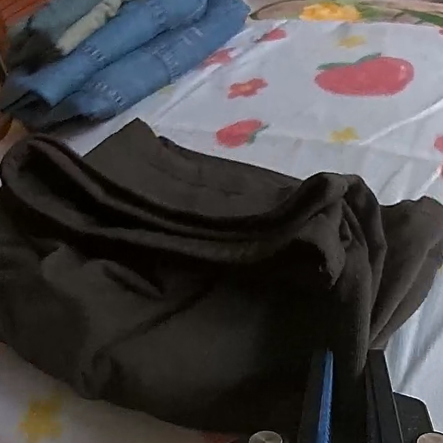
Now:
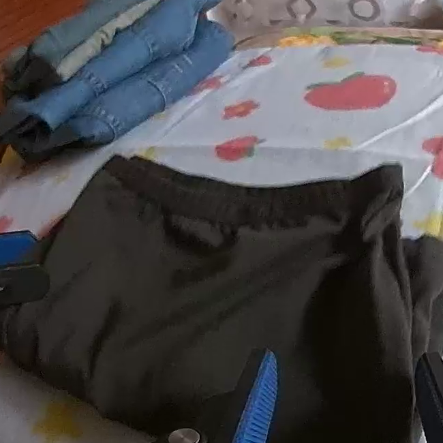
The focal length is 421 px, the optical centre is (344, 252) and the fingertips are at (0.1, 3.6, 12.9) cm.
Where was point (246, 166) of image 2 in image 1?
[245, 155]
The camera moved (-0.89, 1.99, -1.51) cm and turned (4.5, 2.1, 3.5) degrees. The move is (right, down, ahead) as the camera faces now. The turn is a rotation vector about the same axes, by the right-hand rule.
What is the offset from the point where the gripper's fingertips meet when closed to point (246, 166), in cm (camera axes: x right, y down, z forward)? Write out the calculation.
Same point in image 1: (245, 155)
Lens distortion: small
With the camera's turn undone = (245, 155) rotated by (-4.5, -2.1, -3.5) degrees = (225, 195)
Disparity in y = 195 - 166 = 29 px
Pixels from centre = 195 - 252 = -57 px
Depth = (focal length × move down - pixels from centre × move ahead) / disparity = (421 × 1.99 - (-57) × (-1.51)) / 29 = (837.79 - 86.07) / 29 = 751.72 / 29 = 25.9 cm
Right of the camera ≈ -6.3 cm
Down from the camera ≈ -5.5 cm
Offset = (right, down, depth) - fingertips = (-6.3, -5.5, 25.9) - (0.1, 3.6, 12.9) = (-6.4, -9.1, 13.0) cm
Between the fingers? no
